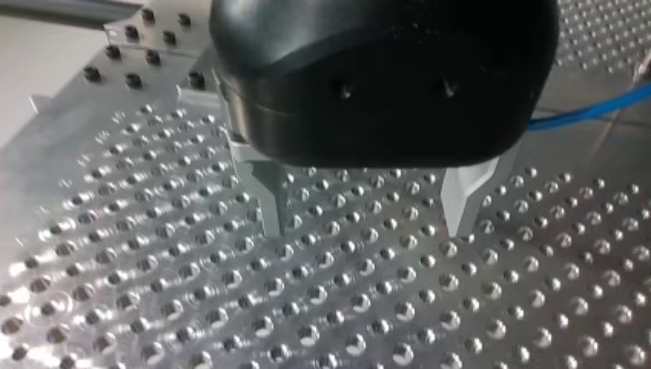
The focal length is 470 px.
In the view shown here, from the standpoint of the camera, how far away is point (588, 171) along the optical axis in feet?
0.930

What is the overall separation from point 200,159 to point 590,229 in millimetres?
218

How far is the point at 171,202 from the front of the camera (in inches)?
9.62

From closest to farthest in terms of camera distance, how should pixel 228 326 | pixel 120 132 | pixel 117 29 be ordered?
1. pixel 228 326
2. pixel 120 132
3. pixel 117 29

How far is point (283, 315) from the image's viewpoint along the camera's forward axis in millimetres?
204

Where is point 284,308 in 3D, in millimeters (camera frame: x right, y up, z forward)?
(-20, -49, 208)

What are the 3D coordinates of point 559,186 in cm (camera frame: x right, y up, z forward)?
(13.3, 0.7, 27.2)

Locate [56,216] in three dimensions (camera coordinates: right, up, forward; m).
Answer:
(-0.137, -0.008, 0.233)

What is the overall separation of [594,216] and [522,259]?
0.059 m

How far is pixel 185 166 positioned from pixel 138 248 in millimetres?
58

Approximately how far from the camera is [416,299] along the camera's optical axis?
214mm

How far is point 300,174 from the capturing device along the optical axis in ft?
0.867

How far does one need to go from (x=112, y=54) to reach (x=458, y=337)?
29.5 centimetres

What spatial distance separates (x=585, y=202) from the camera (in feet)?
0.868

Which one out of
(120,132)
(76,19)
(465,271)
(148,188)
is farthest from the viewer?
(76,19)

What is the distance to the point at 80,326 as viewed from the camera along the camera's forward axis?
0.639ft

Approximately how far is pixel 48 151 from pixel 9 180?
0.087 feet

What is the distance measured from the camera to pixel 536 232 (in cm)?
24.6

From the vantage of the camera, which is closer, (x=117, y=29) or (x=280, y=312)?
(x=280, y=312)

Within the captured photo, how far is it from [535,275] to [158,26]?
0.323 m

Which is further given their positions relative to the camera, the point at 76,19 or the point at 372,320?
the point at 76,19

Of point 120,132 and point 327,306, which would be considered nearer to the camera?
point 327,306

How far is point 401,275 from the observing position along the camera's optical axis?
0.222m
